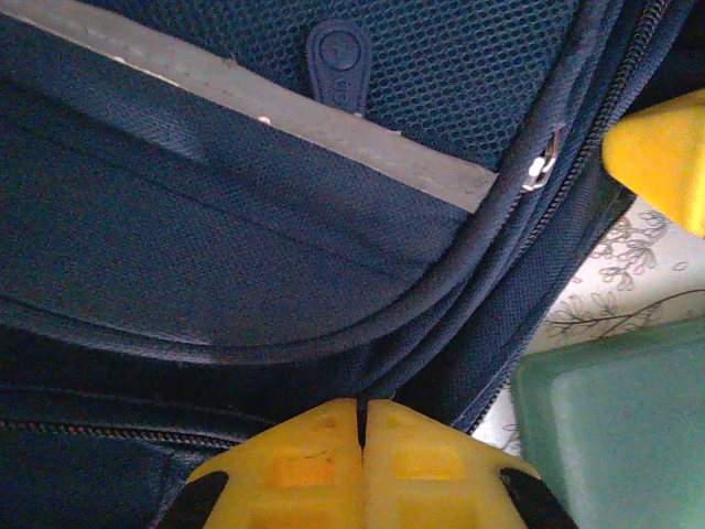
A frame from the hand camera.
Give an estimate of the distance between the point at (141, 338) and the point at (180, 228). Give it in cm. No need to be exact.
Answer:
2
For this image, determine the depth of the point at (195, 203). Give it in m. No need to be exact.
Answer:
0.08
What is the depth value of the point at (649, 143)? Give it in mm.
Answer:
117
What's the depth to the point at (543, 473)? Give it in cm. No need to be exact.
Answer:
15
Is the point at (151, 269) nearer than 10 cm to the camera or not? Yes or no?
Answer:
Yes
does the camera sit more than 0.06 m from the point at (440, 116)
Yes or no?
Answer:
Yes
